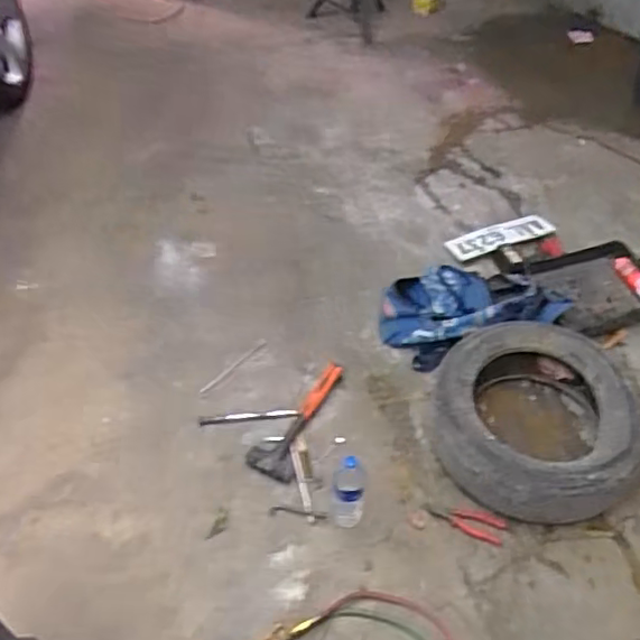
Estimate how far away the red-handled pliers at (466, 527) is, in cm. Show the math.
Edge pixels: (426, 510), (501, 535)
Actual size parallel to the image plane ~ 18.7 cm
Size in the image = sqrt((501 - 426)**2 + (535 - 510)**2) = 79 px
Focal length ~ 670 px
Depth = focal length * actual size / size in the image = 670 * 18.7 / 79 = 158.6 cm
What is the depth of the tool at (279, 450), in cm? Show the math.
Edge pixels: (332, 363), (274, 480)
Actual size parallel to the image plane ~ 33.7 cm
Size in the image = sqrt((332 - 274)**2 + (480 - 363)**2) = 131 px
Depth = focal length * actual size / size in the image = 670 * 33.7 / 131 = 172.4 cm
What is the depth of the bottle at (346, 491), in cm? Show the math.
Edge pixels: (348, 455), (348, 527)
Actual size parallel to the image plane ~ 16.3 cm
Size in the image = 527 - 455 = 72 px
Depth = focal length * actual size / size in the image = 670 * 16.3 / 72 = 151.7 cm
